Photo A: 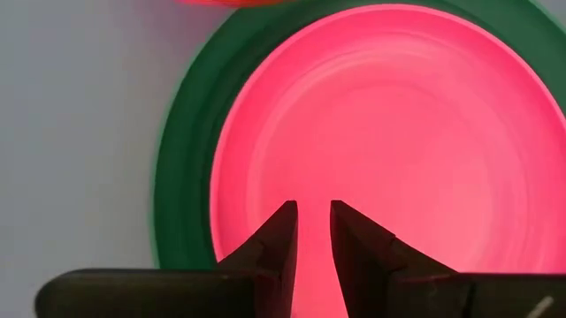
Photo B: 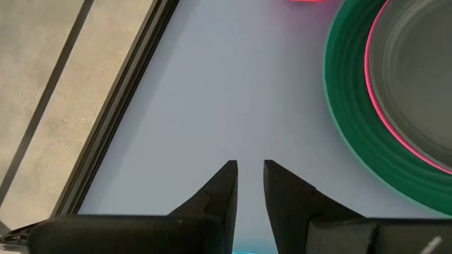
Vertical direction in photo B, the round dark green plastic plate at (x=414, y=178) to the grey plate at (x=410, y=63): up.
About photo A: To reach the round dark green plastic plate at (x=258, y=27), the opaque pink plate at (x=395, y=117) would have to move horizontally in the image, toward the left.
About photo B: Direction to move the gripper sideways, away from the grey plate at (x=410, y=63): left.
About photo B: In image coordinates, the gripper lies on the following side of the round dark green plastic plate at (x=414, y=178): left.
